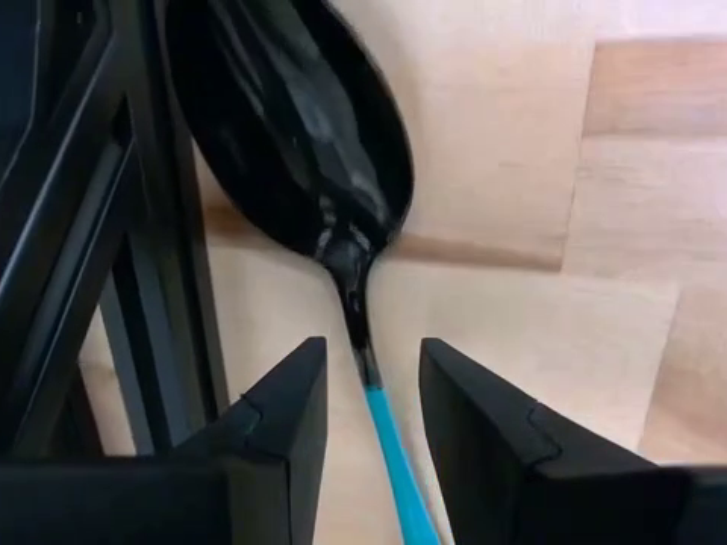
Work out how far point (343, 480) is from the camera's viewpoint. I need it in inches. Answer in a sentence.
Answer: From the viewpoint of this photo, point (343, 480) is 5.9 inches away.
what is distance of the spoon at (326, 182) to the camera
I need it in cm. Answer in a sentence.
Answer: The spoon at (326, 182) appears at a camera distance of 10.3 centimetres.
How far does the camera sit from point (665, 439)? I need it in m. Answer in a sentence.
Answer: The distance between the lens and point (665, 439) is 0.117 metres.
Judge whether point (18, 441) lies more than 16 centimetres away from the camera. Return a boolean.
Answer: false
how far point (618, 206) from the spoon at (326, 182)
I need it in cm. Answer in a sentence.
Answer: As the crow flies, point (618, 206) to the spoon at (326, 182) is 5.7 centimetres.
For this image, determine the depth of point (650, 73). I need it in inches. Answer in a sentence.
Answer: Point (650, 73) sits 3.4 inches from the camera.
